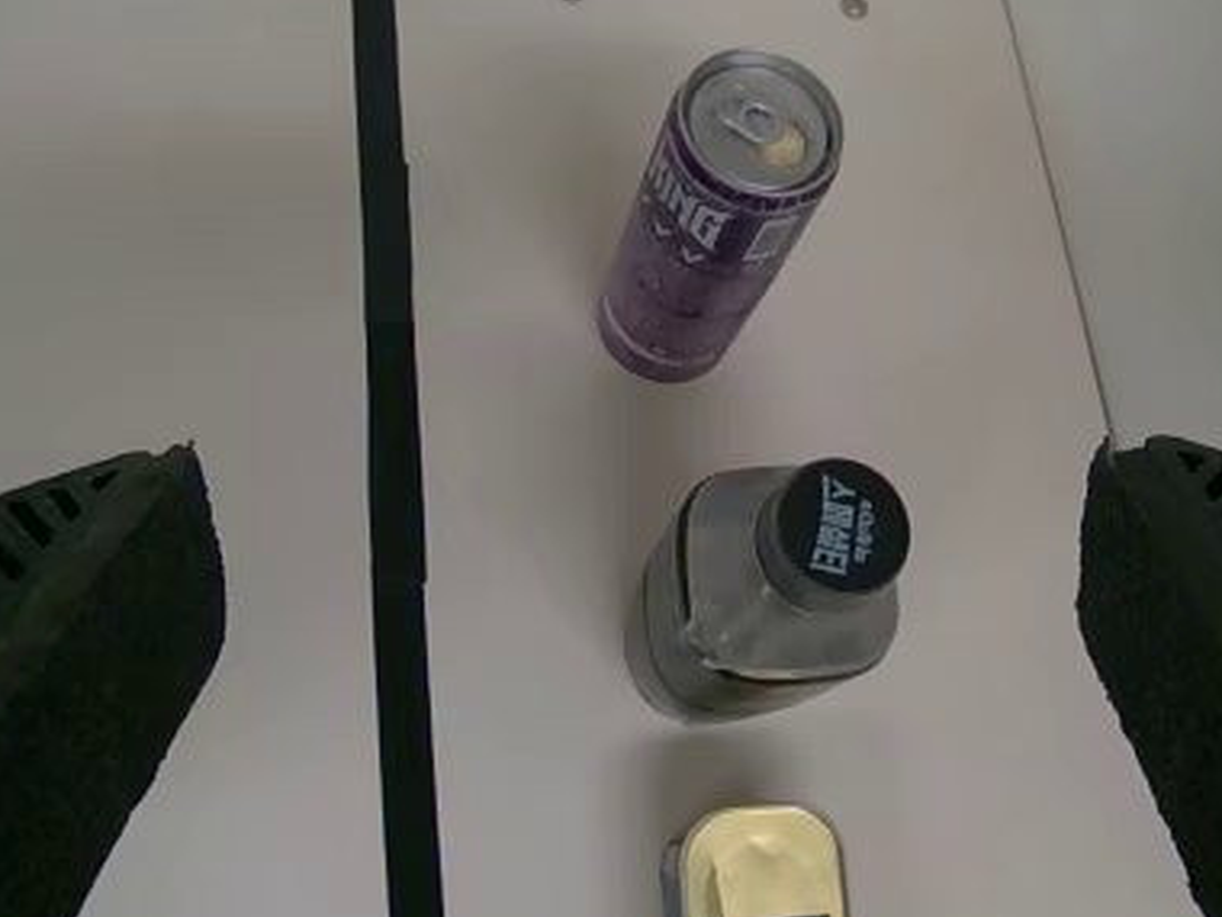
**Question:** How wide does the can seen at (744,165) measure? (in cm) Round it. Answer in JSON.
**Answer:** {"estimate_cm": 5}

